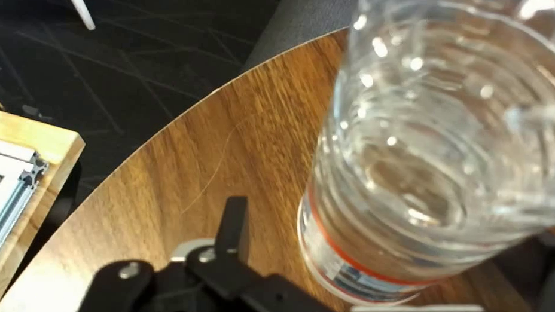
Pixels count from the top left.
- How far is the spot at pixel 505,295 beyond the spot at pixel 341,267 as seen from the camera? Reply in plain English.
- Relative to the camera, the spot at pixel 505,295 is deeper than the spot at pixel 341,267 by 79 millimeters.
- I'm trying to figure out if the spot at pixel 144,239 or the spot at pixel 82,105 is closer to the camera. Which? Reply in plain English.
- Out of the spot at pixel 144,239 and the spot at pixel 82,105, closest to the camera is the spot at pixel 144,239.
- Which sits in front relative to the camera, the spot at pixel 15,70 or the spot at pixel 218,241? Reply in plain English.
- Of the two, the spot at pixel 15,70 and the spot at pixel 218,241, the one nearest the camera is the spot at pixel 218,241.
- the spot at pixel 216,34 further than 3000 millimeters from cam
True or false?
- False
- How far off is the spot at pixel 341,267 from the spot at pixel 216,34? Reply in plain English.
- The spot at pixel 216,34 and the spot at pixel 341,267 sit about 1484 millimeters from each other.
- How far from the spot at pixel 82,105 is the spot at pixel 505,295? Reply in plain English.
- The segment joining the spot at pixel 505,295 and the spot at pixel 82,105 has a length of 1388 millimeters.
